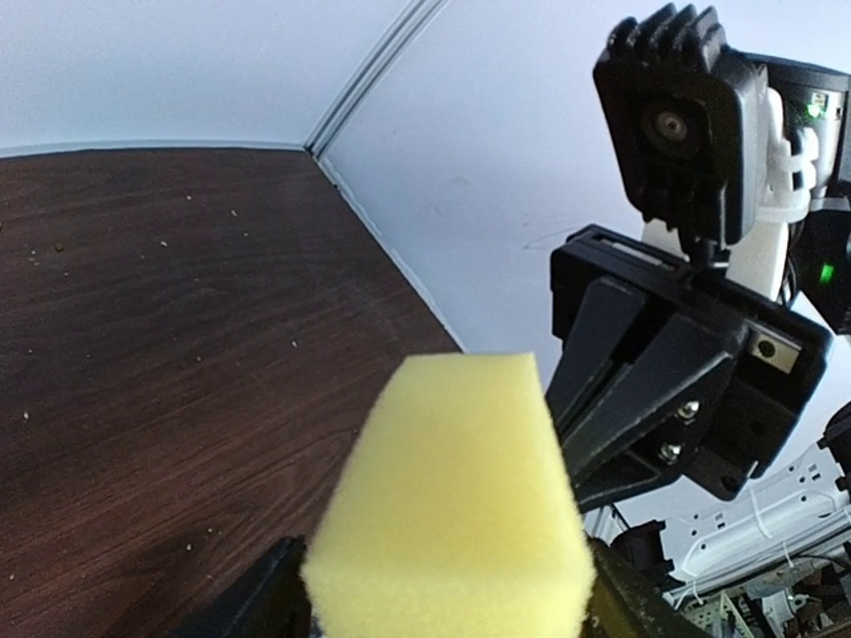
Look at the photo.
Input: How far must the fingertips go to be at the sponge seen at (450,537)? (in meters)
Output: 0.057 m
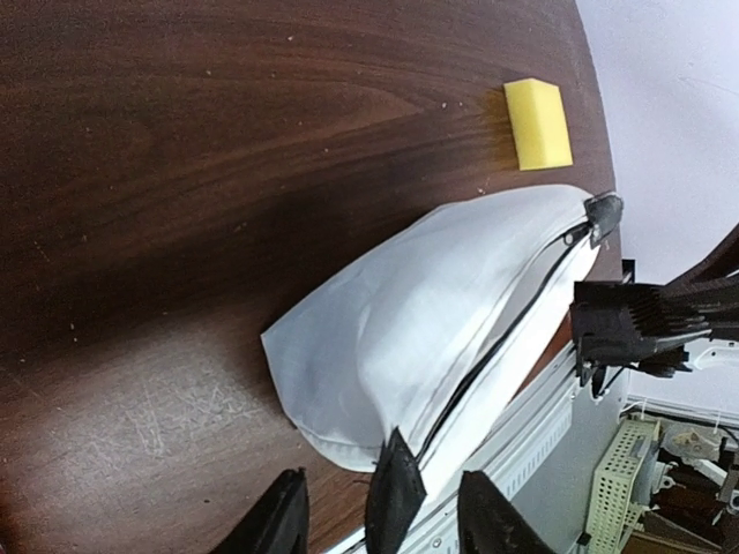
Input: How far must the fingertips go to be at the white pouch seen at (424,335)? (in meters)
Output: 0.057 m
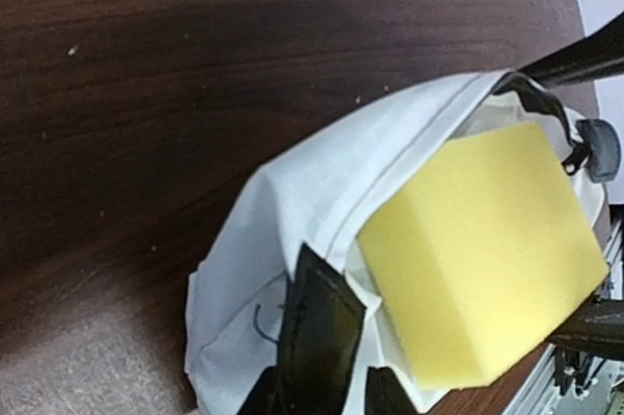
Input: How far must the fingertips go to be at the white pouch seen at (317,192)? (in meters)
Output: 0.045 m
